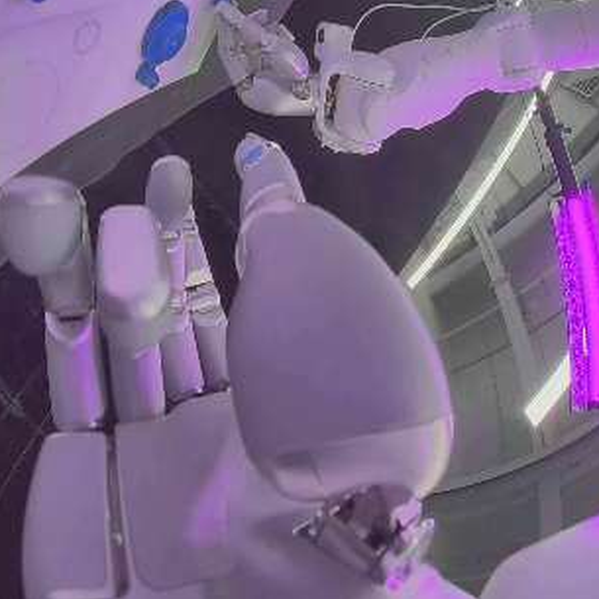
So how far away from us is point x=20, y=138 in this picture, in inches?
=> 3.9 in
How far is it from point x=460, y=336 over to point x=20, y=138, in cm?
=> 298.5 cm
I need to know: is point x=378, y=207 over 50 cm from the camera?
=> yes
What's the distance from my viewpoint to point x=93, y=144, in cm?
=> 20.7 cm
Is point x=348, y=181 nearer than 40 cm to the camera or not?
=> no
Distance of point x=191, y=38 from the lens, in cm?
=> 24.0 cm
